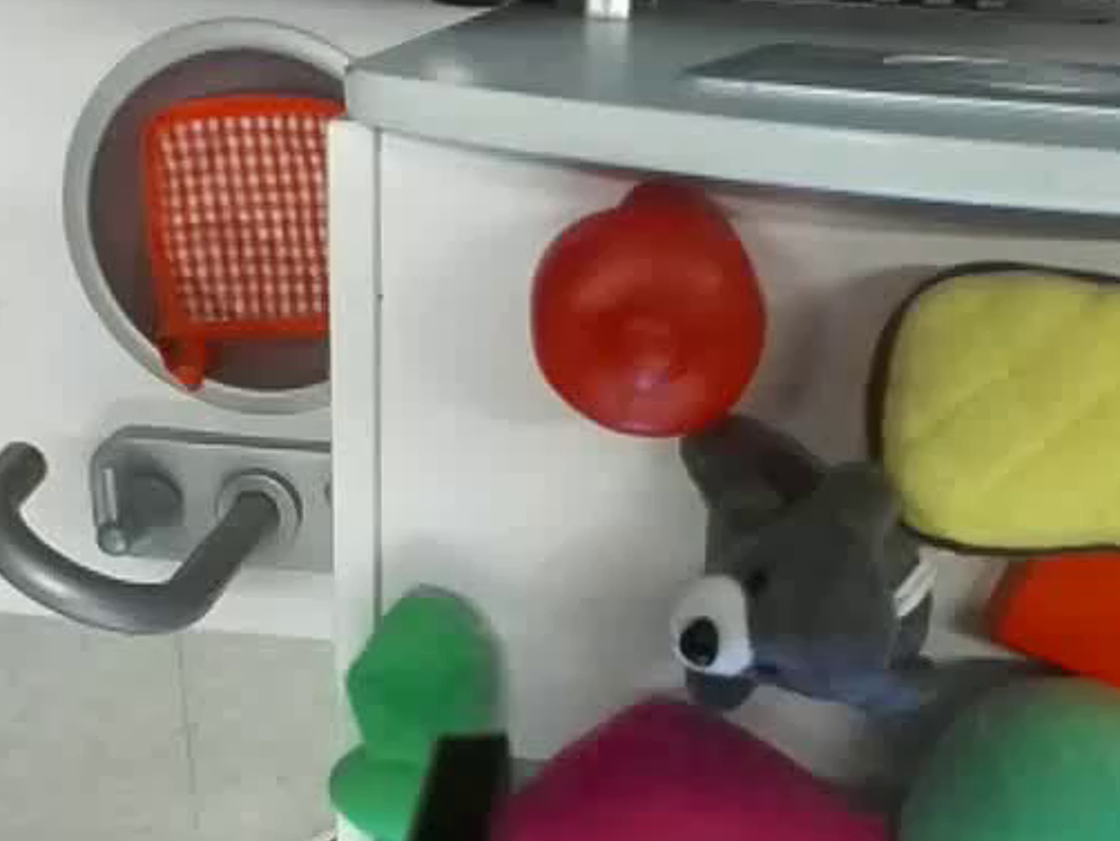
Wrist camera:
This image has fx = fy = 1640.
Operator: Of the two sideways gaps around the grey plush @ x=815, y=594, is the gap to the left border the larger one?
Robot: Yes
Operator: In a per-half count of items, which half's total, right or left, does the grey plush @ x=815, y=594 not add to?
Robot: Left
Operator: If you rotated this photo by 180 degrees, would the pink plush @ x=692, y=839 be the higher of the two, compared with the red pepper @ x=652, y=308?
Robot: Yes
